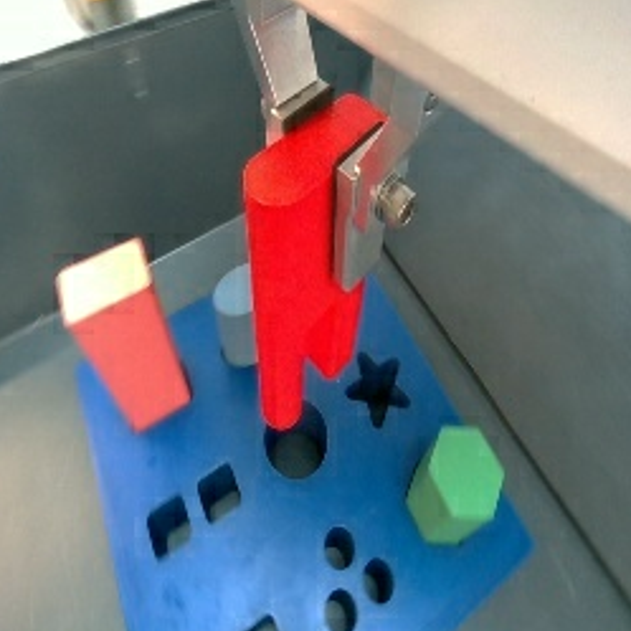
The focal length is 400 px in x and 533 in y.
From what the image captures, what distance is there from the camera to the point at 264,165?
123 mm

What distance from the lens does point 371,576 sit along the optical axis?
0.849 feet

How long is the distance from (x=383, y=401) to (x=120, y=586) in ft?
0.654

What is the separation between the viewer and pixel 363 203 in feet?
0.393

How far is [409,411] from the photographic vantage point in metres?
0.280

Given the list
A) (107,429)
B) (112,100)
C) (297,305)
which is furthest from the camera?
(112,100)

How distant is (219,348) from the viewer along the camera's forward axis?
0.291m

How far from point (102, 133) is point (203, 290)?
0.128 m

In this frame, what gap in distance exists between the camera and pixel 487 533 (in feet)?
0.815

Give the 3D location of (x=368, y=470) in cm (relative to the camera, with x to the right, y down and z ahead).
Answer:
(3.5, 7.6, 26.0)

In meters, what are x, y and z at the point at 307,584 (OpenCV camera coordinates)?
(-0.004, 0.118, 0.229)

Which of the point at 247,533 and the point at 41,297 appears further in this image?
the point at 41,297

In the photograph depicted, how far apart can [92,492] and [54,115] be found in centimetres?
21.2

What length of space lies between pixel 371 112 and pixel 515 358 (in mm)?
255

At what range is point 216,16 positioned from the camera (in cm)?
32.3

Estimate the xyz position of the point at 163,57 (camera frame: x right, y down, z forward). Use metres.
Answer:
(-0.123, -0.157, 0.314)

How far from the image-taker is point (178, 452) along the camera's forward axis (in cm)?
25.7

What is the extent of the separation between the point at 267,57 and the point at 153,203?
27.6 cm

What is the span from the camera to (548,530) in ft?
0.984

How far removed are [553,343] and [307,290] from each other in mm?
256

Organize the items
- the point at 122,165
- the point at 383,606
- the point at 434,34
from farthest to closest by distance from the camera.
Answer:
the point at 122,165 > the point at 383,606 > the point at 434,34

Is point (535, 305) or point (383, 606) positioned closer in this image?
point (383, 606)

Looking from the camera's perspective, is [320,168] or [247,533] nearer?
[320,168]
